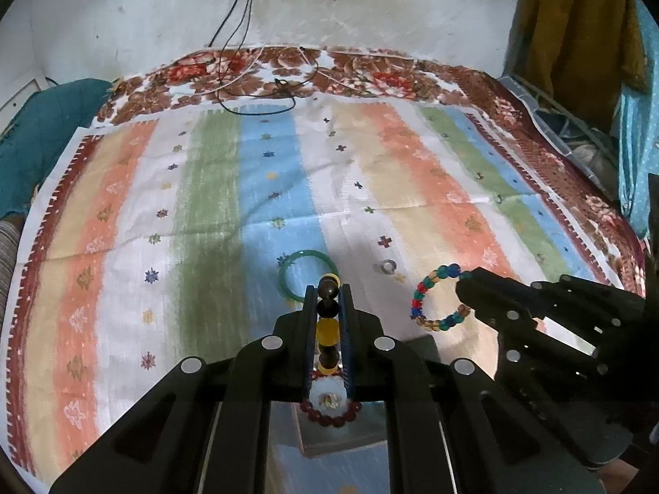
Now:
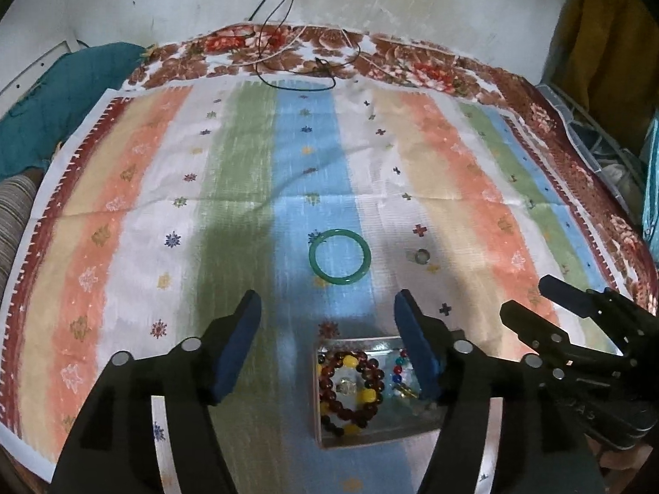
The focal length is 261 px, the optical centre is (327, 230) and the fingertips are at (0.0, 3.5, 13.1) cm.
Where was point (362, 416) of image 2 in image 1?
[341, 422]
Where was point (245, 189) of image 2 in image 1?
[215, 220]
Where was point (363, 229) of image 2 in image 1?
[329, 247]
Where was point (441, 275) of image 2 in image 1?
[409, 283]
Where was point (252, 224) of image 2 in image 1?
[223, 255]
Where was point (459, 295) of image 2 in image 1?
[429, 301]
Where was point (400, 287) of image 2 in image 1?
[367, 299]
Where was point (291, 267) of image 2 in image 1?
[264, 292]
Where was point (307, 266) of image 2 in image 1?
[278, 290]
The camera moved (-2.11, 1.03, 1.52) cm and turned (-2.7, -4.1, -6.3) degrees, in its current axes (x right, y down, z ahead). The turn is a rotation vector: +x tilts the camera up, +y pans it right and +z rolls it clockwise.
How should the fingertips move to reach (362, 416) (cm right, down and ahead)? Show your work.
In image 1: (341, 422)
Lens distortion: too large to triangulate
Depth ~ 20.5 cm
Right of the camera ~ 3.4 cm
Down from the camera ~ 18.1 cm
From the fingertips = (right, down, depth) - fingertips = (3.4, 18.1, 20.5) - (0.0, 3.5, 13.1) = (3.4, 14.6, 7.4) cm
Between the fingers? no
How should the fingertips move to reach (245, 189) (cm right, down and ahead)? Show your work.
In image 1: (215, 220)
Lens distortion: small
Corrected for the turn = (215, 220) rotated by (2.7, 4.1, 6.3) degrees = (238, 197)
Parallax in y = 197 - 189 = 8 px, too small to triangulate
Depth ~ 35.4 cm
Right of the camera ~ -11.6 cm
Down from the camera ~ -5.8 cm
From the fingertips = (right, down, depth) - fingertips = (-11.6, -5.8, 35.4) - (0.0, 3.5, 13.1) = (-11.6, -9.3, 22.3) cm
Between the fingers? no
